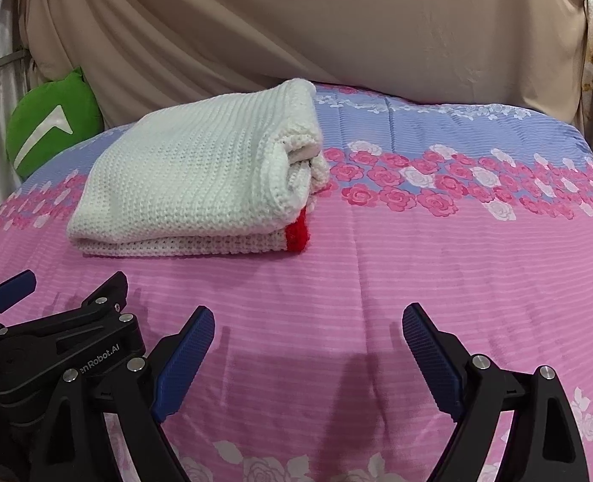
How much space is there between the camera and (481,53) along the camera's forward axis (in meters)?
0.319

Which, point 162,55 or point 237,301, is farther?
point 162,55

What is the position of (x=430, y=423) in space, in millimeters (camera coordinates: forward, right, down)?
(93, 64, 90)

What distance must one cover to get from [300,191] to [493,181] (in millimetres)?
231

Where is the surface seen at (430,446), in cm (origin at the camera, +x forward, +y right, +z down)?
(8.4, 6.3, 9.9)

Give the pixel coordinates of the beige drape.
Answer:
[308,17]

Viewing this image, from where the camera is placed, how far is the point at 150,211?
16.1 centimetres

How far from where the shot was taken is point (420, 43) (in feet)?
1.115

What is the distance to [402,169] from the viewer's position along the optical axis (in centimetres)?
25.1

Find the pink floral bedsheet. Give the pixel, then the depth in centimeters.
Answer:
(457, 276), 15.3 centimeters

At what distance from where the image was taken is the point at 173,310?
15.4 centimetres

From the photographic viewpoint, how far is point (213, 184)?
0.538 feet

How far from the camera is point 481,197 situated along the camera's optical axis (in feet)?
0.697

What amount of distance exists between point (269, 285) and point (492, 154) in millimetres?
328

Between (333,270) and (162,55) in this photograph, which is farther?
(162,55)

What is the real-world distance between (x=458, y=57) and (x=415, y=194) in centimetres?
39.1

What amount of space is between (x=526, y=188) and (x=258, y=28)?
49.7cm

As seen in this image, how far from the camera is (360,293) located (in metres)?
0.153

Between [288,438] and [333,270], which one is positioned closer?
[288,438]
